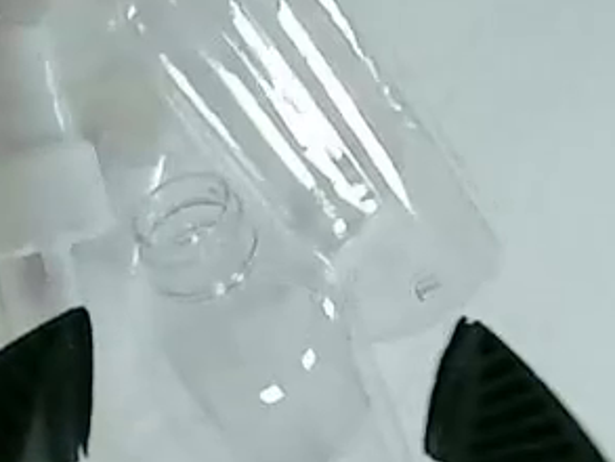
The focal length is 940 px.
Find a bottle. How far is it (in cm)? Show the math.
Pixel: (257, 343)
Endpoints: (211, 425), (353, 364)
Apparent size = sqrt((353 - 211)^2 + (425 - 364)^2) = 155 px
Actual size: about 4.1 cm
Distance = focal length * actual size / apparent size = 940 * 4.1 / 155 = 24.9 cm
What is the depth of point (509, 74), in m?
0.24
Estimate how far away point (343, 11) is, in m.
0.22
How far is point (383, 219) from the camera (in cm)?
23.7
